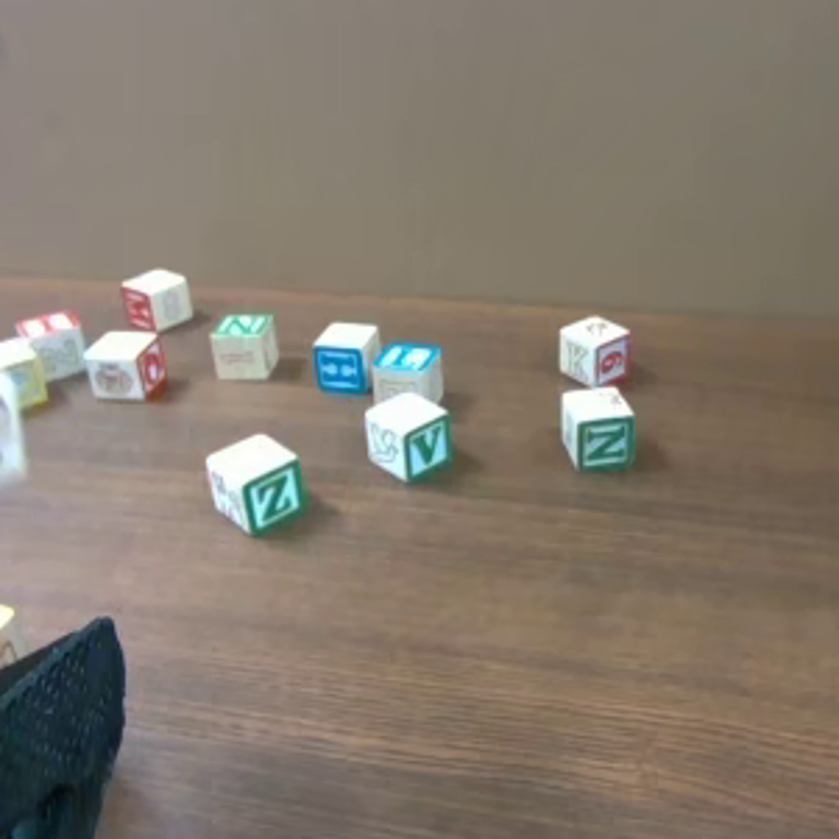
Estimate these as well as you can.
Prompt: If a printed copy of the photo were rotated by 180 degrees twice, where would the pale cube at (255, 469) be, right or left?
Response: left

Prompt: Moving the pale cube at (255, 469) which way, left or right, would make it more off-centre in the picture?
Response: left

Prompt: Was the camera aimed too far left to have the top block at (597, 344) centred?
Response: yes

